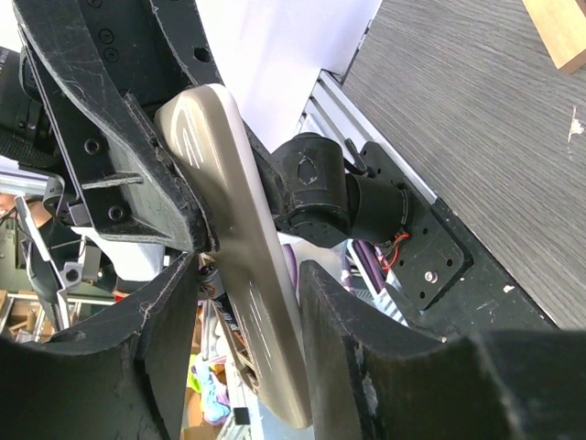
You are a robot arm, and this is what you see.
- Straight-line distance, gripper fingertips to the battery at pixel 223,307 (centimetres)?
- 1.9 cm
